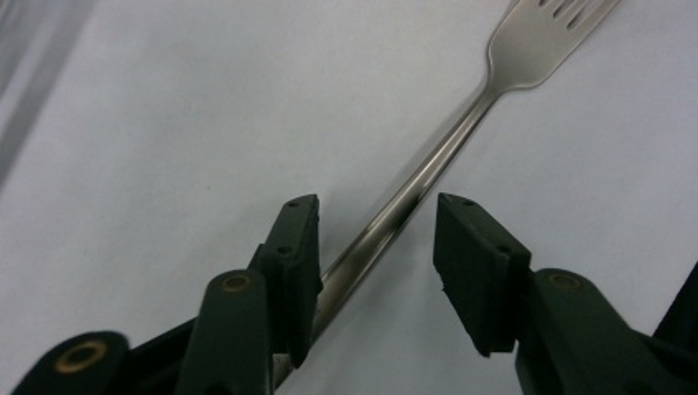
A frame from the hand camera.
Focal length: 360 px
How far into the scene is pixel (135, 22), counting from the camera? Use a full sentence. The estimated depth of pixel (135, 22) from the camera is 11.6 centimetres.
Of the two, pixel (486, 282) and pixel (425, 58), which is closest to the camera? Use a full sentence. Between pixel (486, 282) and pixel (425, 58), the lens is nearest to pixel (486, 282).
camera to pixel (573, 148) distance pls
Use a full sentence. In this image, the depth of pixel (573, 148) is roughly 11.9 centimetres.
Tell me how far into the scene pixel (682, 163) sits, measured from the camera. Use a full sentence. The camera's distance to pixel (682, 163) comes out to 11.9 centimetres.
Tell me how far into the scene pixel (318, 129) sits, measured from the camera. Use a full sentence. The camera is separated from pixel (318, 129) by 11.8 centimetres.
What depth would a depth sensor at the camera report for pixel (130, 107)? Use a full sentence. The camera is separated from pixel (130, 107) by 11.7 centimetres.
